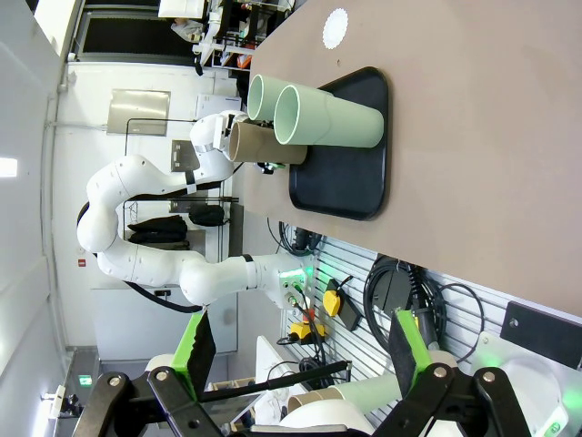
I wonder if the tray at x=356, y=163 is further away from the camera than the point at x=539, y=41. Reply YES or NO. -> YES
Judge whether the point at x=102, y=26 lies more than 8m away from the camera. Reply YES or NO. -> NO
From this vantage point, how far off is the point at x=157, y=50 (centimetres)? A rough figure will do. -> 380cm
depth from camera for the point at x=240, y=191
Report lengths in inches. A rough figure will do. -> 166in
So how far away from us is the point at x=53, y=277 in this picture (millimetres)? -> 3296mm
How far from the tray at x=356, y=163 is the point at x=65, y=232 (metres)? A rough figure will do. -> 4.13m
